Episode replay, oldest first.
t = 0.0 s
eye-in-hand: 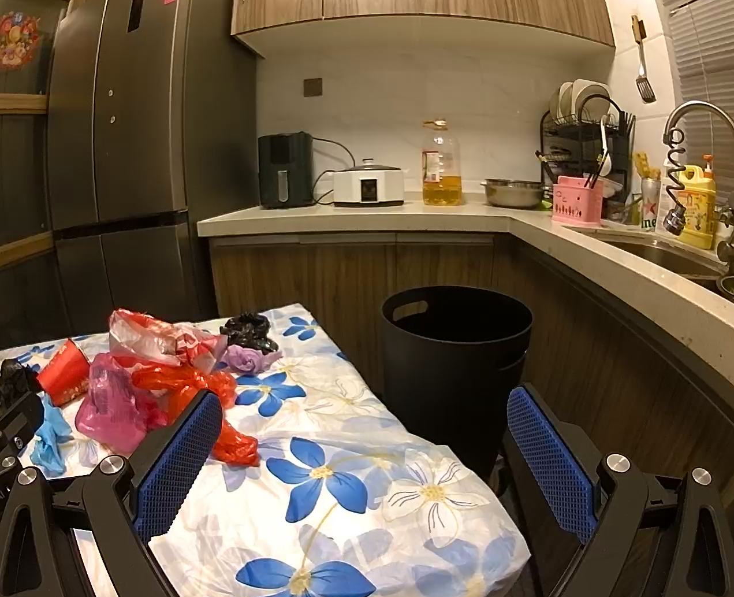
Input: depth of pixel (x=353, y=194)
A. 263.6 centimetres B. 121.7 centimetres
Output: B. 121.7 centimetres
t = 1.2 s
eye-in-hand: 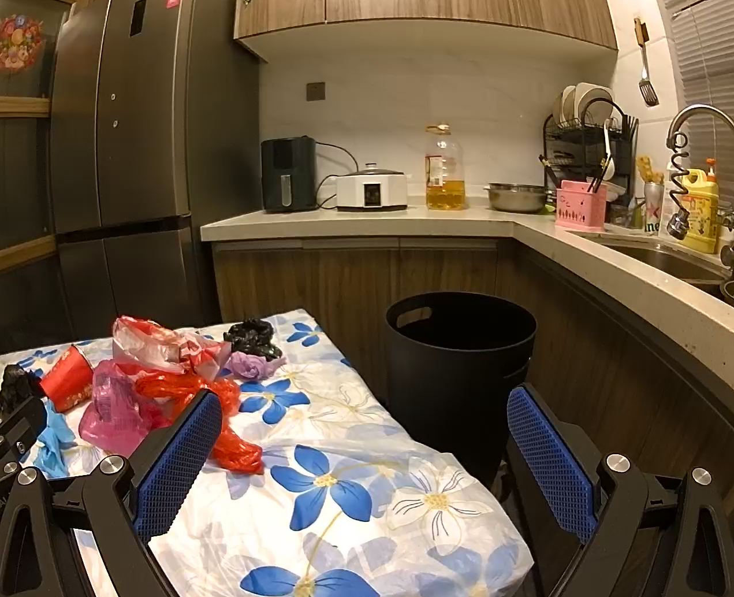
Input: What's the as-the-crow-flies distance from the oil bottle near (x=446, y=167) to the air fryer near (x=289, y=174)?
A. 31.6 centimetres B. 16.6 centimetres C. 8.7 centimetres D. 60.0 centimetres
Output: D. 60.0 centimetres
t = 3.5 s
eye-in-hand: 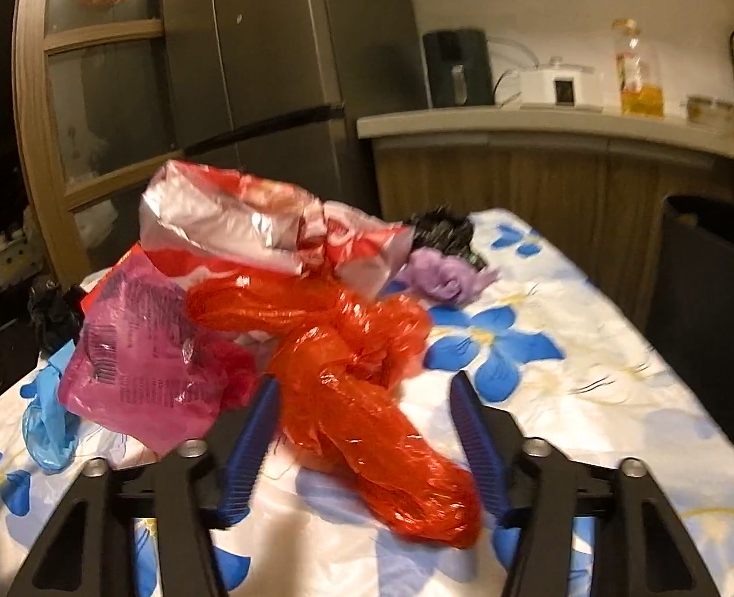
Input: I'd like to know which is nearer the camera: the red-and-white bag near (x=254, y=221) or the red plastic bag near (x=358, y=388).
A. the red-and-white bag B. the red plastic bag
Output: B. the red plastic bag
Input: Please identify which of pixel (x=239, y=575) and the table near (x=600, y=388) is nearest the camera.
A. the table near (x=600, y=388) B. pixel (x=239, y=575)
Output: B. pixel (x=239, y=575)
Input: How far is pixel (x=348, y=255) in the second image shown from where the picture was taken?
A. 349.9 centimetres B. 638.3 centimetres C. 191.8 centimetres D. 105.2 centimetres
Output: D. 105.2 centimetres
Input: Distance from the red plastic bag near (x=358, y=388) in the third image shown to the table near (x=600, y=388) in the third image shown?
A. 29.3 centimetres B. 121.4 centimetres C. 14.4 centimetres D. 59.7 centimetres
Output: C. 14.4 centimetres
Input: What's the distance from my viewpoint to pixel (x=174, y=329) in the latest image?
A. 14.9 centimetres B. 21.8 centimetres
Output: A. 14.9 centimetres
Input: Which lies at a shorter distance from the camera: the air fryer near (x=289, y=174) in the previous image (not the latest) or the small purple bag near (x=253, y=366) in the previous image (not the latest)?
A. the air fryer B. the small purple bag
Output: B. the small purple bag
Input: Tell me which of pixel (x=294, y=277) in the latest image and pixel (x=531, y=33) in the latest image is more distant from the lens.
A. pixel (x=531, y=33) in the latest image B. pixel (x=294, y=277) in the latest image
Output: A. pixel (x=531, y=33) in the latest image
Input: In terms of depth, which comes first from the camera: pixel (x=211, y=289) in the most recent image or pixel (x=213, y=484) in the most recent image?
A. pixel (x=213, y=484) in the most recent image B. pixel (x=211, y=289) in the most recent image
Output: A. pixel (x=213, y=484) in the most recent image
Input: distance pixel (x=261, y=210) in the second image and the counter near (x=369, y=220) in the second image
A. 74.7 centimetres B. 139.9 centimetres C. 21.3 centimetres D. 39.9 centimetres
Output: A. 74.7 centimetres
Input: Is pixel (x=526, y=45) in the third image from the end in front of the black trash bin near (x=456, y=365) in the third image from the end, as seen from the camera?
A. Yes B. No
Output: B. No
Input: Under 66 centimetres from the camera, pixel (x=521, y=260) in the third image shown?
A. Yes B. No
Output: A. Yes
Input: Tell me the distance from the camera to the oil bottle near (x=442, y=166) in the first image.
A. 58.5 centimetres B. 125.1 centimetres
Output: B. 125.1 centimetres
